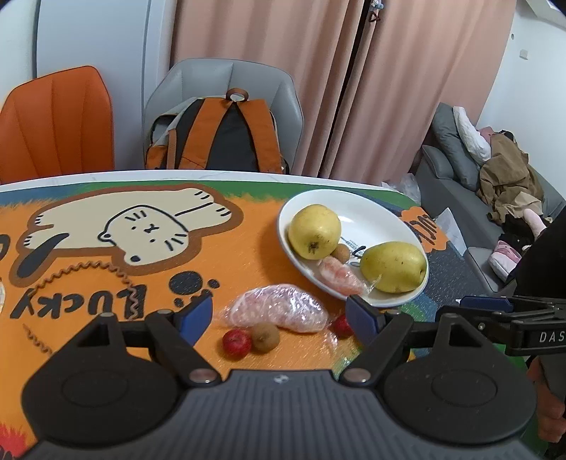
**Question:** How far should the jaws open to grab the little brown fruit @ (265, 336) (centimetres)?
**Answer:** About 2.6 cm.

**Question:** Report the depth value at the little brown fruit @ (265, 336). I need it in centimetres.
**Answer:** It's roughly 21.7 cm from the lens.

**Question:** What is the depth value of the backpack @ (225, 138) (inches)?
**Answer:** 24.8 in, roughly.

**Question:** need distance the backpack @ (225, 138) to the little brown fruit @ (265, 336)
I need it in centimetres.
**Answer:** The distance is about 54.7 cm.

